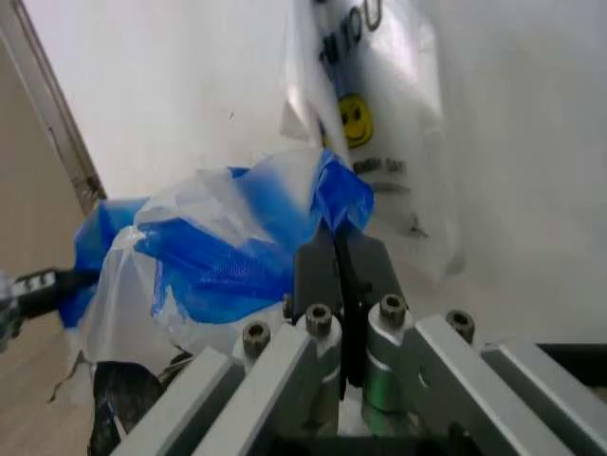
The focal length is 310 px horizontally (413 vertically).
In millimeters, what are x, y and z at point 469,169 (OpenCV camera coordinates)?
(237, -62, 422)

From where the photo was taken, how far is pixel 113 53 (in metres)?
0.695

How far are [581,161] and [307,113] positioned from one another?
1.102ft

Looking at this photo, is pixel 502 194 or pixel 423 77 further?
pixel 502 194

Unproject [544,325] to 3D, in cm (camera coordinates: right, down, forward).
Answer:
(35.9, 10.4, 44.1)

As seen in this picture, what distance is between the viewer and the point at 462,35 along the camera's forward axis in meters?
0.380

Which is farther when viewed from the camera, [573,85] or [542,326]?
[542,326]

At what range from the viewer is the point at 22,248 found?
1745mm

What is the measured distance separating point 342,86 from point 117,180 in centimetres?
69.9

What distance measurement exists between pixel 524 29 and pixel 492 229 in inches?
7.54

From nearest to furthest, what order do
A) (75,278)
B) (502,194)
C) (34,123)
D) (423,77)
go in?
(75,278) < (423,77) < (502,194) < (34,123)

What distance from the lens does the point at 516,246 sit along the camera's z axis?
42.5cm

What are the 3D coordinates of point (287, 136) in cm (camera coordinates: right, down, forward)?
(-1.8, -11.3, 49.7)

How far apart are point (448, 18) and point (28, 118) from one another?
2.320 m

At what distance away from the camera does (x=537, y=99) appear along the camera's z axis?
366 millimetres

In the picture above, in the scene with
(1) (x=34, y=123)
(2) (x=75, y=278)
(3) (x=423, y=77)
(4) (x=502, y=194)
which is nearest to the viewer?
(2) (x=75, y=278)

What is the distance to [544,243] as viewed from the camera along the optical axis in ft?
1.340

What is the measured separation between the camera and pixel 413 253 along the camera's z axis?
0.441 m

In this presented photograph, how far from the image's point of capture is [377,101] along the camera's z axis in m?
0.388

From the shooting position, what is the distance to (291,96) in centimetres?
40.9

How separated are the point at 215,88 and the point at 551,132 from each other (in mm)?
532

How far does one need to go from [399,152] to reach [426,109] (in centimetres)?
5.6

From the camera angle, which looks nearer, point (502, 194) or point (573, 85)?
point (573, 85)
